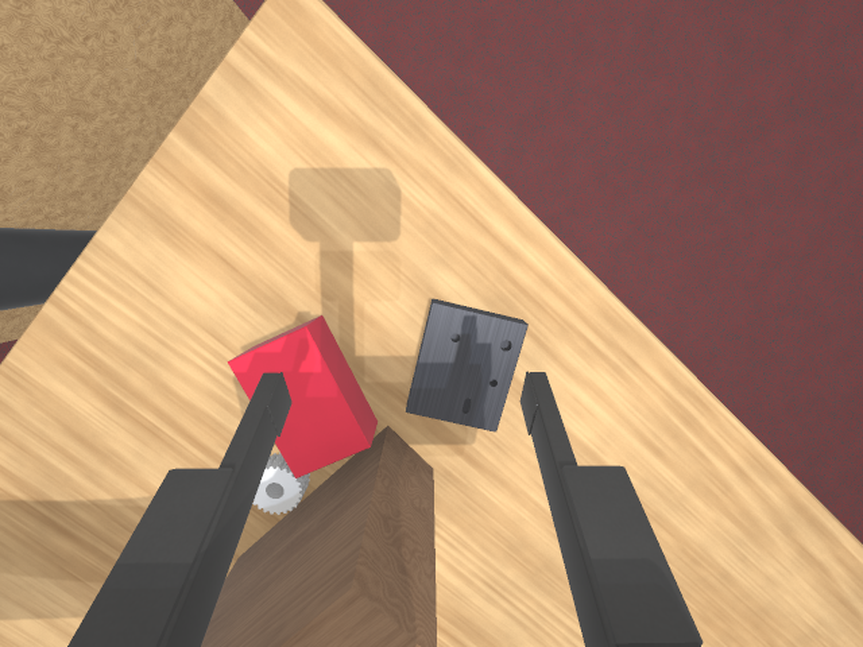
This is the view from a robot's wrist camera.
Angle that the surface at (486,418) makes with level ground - 0°
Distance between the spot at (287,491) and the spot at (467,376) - 14 centimeters
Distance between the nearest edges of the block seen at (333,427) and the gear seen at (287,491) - 1 centimeter
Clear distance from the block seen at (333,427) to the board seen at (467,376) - 2 centimeters
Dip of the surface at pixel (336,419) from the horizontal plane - 0°
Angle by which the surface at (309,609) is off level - 90°
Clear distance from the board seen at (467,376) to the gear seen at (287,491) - 8 centimeters
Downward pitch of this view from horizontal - 78°
